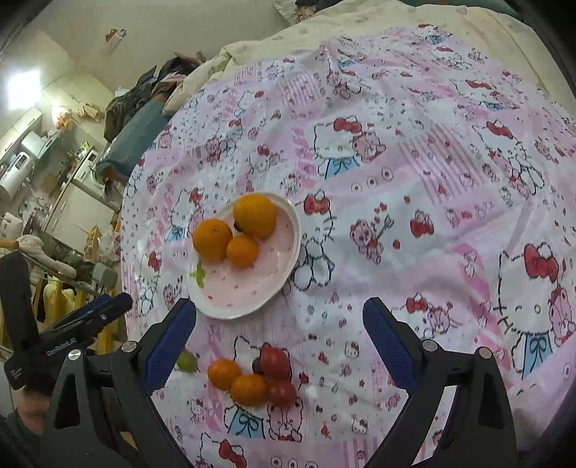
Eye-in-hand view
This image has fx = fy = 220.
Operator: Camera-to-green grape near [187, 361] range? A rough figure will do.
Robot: About 10 inches
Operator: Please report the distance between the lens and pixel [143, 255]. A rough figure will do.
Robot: About 16 inches
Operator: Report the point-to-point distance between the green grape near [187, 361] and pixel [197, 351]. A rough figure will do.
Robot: About 1 inch
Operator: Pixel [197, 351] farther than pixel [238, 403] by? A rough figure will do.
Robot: About 3 inches
